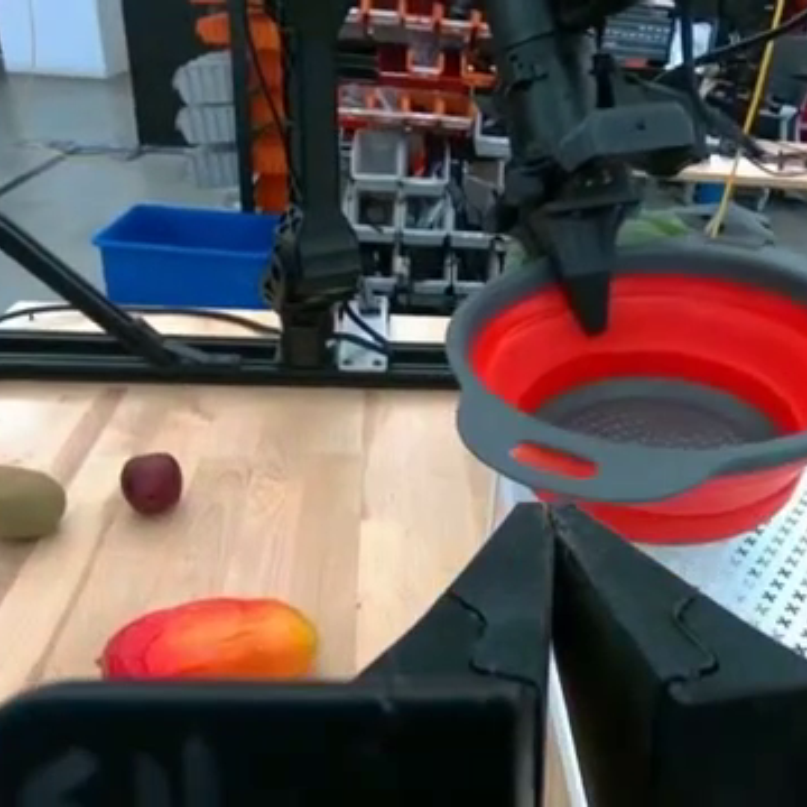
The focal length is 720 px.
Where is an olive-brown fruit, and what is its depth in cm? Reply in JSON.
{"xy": [7, 505], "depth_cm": 50.6}
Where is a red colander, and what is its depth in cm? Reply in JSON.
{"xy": [660, 422], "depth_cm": 39.5}
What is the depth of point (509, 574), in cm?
7.8
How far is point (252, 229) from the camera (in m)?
2.539
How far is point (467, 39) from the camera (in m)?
2.135
